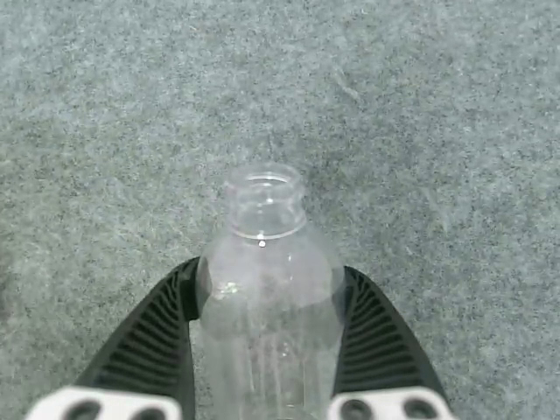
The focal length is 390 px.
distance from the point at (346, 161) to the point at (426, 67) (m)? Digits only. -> 0.091
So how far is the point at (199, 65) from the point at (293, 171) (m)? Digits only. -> 0.102
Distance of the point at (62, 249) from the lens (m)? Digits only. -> 0.243
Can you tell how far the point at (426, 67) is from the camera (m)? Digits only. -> 0.276
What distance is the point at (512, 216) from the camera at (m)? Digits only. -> 0.254
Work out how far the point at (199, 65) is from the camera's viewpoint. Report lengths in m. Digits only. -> 0.274
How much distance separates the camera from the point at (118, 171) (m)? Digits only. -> 0.255
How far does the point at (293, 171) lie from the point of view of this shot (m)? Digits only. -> 0.255
